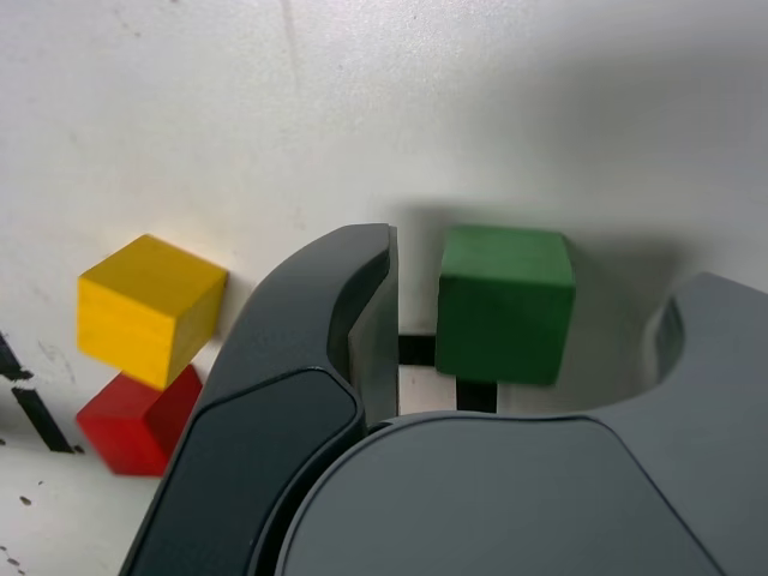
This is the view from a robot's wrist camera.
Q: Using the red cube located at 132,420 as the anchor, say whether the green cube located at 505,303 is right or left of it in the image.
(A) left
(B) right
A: B
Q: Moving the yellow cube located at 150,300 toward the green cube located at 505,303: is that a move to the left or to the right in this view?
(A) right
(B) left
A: A
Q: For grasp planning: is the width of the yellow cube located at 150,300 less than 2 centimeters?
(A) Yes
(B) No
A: B
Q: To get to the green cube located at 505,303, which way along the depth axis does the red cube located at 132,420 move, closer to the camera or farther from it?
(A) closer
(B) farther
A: A
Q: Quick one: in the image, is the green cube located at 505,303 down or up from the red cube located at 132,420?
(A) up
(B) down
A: A
